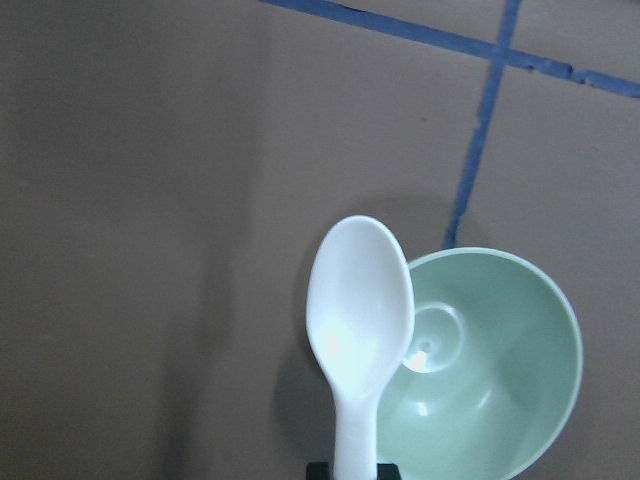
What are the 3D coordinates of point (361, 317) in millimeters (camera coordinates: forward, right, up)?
(182, 16, -29)

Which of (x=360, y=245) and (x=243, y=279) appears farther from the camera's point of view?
(x=243, y=279)

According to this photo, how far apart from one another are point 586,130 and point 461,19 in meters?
0.107

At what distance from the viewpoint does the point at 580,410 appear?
318mm

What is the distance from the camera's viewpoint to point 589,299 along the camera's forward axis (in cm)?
31.0

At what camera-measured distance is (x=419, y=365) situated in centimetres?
29.8

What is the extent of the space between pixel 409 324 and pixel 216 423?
17.4 centimetres

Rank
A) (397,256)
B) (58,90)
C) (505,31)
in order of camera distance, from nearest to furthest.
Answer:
1. (397,256)
2. (58,90)
3. (505,31)

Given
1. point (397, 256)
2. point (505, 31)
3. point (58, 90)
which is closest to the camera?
point (397, 256)

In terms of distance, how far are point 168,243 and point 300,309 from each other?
90 millimetres

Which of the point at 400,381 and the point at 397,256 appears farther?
the point at 400,381

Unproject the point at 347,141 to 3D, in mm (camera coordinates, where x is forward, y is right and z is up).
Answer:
(284, 16, 62)

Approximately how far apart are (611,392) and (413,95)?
9.57 inches

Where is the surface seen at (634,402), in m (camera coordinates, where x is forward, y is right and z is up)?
(0.321, 0.218, -0.111)

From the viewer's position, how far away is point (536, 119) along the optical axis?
0.294 meters

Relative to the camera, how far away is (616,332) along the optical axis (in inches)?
12.39

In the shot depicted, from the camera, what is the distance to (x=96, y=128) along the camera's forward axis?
26.8 cm

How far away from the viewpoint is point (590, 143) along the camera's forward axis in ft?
0.983

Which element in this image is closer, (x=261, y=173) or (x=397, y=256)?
(x=397, y=256)

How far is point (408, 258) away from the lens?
29.5cm

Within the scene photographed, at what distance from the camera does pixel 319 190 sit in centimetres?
28.5

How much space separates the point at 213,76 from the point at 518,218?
0.209 metres

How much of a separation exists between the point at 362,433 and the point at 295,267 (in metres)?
0.144
